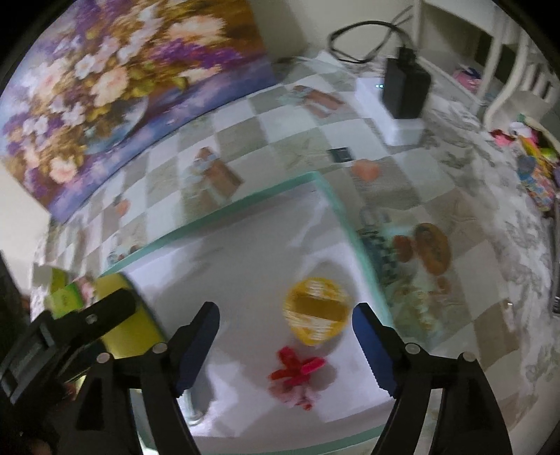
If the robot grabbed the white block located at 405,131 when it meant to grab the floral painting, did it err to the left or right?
Right.
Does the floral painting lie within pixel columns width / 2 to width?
No.
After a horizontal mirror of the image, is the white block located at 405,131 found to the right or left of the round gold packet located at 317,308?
Left.
